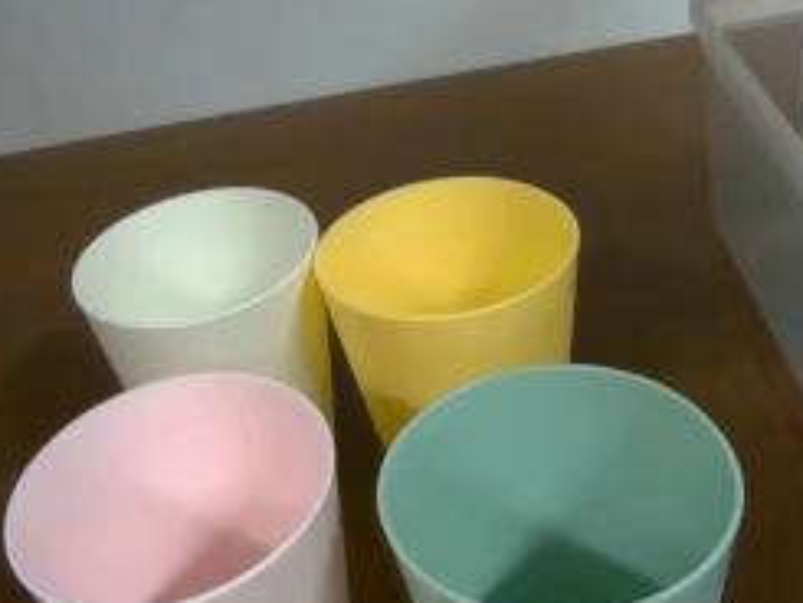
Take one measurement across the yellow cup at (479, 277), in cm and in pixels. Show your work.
True size ~ 7.5 cm
Opposite edges: (341, 337), (579, 235)
Apparent size = sqrt((579 - 341)**2 + (337 - 235)**2) = 259 px
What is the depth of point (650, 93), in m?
0.565
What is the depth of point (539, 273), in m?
0.329
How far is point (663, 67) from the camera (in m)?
0.590
